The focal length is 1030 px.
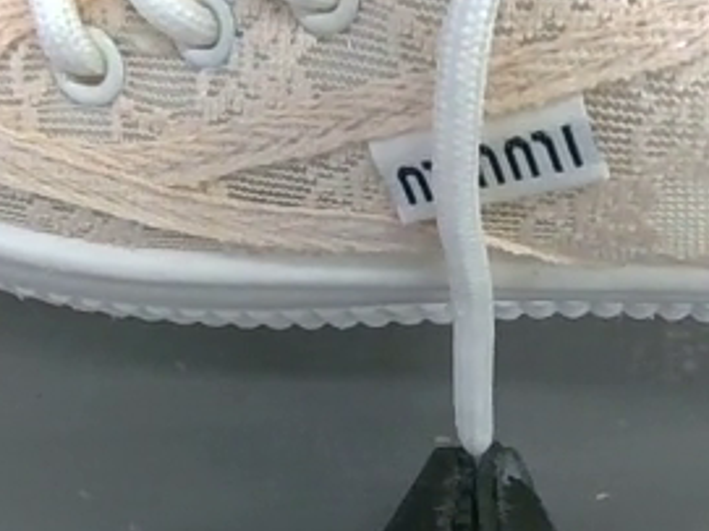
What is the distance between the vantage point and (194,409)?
0.574 ft

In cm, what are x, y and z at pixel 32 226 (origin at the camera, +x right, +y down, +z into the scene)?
(-3.9, -0.5, 13.2)

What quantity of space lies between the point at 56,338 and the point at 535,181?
10.4cm

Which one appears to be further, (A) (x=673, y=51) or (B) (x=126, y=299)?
(B) (x=126, y=299)

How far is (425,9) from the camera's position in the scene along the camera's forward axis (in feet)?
0.331

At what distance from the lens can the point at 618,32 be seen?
0.092m

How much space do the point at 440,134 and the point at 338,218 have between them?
0.021 m

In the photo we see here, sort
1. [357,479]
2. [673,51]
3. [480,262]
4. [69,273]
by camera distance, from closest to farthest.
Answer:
[673,51] → [480,262] → [69,273] → [357,479]

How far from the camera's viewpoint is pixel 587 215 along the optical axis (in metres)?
0.106

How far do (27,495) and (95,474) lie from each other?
0.042ft

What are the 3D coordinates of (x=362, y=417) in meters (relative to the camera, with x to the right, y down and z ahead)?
(0.002, 0.025, 0.170)

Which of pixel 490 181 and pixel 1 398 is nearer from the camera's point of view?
pixel 490 181

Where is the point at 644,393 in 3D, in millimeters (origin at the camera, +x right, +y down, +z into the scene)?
(47, 21, 161)

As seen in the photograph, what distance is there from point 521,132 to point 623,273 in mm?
25

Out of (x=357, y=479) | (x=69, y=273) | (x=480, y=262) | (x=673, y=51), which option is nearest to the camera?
(x=673, y=51)

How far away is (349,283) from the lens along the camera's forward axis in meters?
0.127

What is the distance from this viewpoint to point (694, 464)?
160 mm

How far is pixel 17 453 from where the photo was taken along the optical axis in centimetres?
18.1

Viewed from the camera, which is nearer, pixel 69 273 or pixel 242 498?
pixel 69 273

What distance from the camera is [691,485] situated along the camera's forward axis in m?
0.160

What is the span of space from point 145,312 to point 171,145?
0.133ft

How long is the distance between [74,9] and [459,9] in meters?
0.047

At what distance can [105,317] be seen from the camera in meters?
0.177
